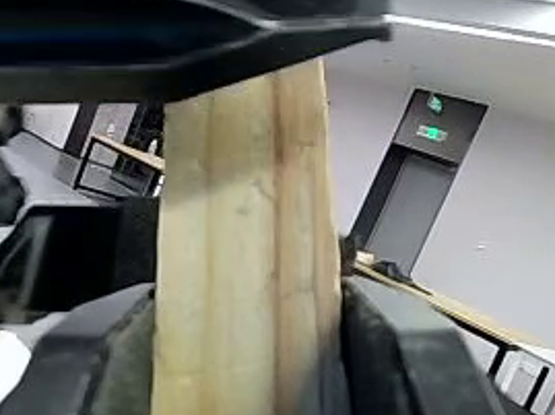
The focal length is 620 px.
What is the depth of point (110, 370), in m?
0.07
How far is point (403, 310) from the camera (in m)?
0.08
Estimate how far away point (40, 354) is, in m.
0.07
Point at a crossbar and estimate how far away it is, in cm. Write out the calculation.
Pixel: (242, 389)
Edge pixels: (153, 367), (339, 367)
Size in pixels = 339 - 153 = 186 px
Actual size ~ 2.5 cm
Distance = focal length * actual size / size in pixels = 620 * 2.5 / 186 = 8.3 cm
